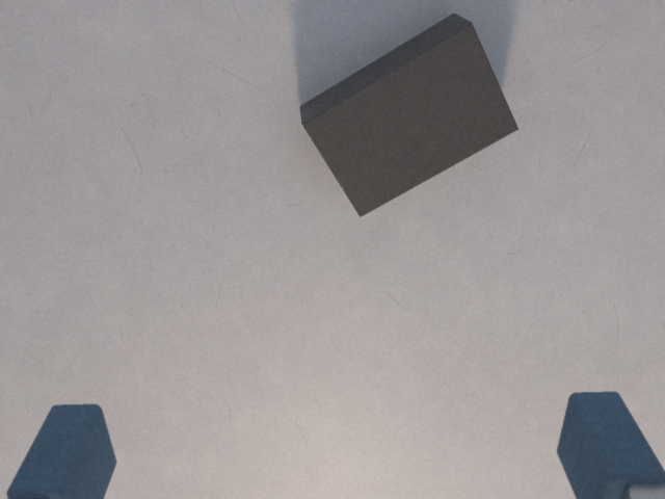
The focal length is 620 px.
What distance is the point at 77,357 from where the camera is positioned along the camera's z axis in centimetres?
40.2

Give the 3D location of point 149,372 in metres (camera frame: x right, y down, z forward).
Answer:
(-0.123, 0.082, 0.412)

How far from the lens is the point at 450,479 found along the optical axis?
48.4cm

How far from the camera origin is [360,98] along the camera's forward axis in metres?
0.30

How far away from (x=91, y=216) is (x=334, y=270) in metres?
0.15

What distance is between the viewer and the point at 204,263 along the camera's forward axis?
0.38 metres

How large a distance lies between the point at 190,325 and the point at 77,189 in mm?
110

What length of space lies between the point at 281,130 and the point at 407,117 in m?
0.07

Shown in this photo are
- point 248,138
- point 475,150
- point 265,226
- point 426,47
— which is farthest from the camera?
point 265,226

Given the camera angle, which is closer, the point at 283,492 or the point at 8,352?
the point at 8,352

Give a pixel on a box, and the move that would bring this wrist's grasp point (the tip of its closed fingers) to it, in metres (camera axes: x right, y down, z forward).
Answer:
[409, 114], offset (0.038, -0.098, 0.202)

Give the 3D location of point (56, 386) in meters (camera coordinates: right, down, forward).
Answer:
(-0.184, 0.091, 0.412)

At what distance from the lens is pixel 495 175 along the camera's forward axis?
1.196ft

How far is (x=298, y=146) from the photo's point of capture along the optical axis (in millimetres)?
347

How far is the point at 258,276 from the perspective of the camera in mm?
384

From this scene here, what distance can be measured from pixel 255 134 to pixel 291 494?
28.8cm

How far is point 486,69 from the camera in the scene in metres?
0.30

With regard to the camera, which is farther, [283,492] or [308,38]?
[283,492]
